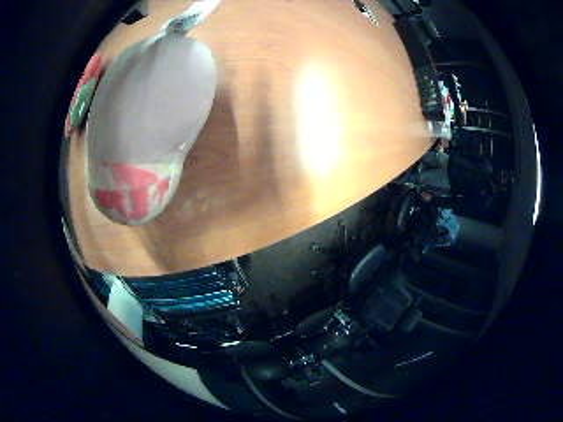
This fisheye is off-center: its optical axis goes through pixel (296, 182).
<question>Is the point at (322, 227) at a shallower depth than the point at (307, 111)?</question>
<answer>no</answer>
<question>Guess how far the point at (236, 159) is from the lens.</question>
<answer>5.4 inches</answer>
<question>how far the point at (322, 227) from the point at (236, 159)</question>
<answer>51.5 inches</answer>
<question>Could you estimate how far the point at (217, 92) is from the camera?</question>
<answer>4.3 inches</answer>
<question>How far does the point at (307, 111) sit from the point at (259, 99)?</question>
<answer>2.6 inches</answer>
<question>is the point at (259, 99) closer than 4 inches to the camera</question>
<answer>no</answer>
